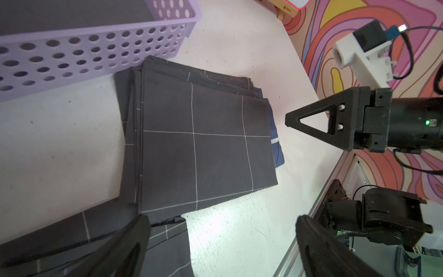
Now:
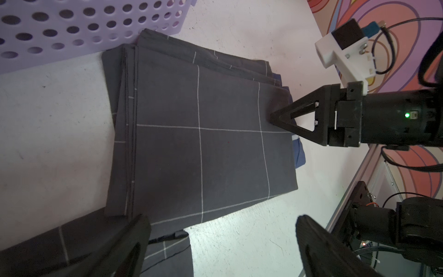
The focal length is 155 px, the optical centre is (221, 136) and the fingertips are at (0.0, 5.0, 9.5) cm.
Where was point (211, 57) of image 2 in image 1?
[202, 76]
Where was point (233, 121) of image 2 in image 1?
[222, 128]
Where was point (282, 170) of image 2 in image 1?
[263, 168]
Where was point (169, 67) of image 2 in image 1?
[168, 85]
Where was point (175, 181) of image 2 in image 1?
[174, 176]
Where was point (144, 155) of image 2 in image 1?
[149, 155]
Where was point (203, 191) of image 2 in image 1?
[197, 184]
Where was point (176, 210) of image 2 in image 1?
[175, 198]
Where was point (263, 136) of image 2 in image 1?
[246, 139]
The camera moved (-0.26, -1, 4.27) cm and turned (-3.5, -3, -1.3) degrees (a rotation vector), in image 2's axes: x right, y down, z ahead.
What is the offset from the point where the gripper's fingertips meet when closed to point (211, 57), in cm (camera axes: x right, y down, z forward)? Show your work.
In image 1: (202, 76)
Lens distortion: small
Corrected for the turn = (202, 76) rotated by (3.5, 3, 1.3) degrees = (211, 65)
Parallax in y = 65 - 57 = 8 px, too small to triangulate
Depth ≈ 20.8 cm
Right of the camera ≈ -1.4 cm
Down from the camera ≈ -9.9 cm
From the fingertips = (right, down, depth) - fingertips = (-1.4, -9.9, 20.8) - (0.0, 5.0, 9.5) = (-1.4, -14.9, 11.3) cm
Would the fingertips close on that exact spot? no
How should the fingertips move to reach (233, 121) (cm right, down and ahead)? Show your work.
In image 1: (222, 128)
Lens distortion: small
Corrected for the turn = (222, 128) rotated by (3.5, 3, 1.3) degrees = (230, 119)
Parallax in x = 230 - 233 = -3 px, too small to triangulate
Depth ≈ 20.9 cm
Right of the camera ≈ 1.7 cm
Down from the camera ≈ -1.8 cm
From the fingertips = (right, down, depth) - fingertips = (1.7, -1.8, 20.9) - (0.0, 5.0, 9.5) = (1.7, -6.8, 11.4) cm
Would the fingertips close on that exact spot? no
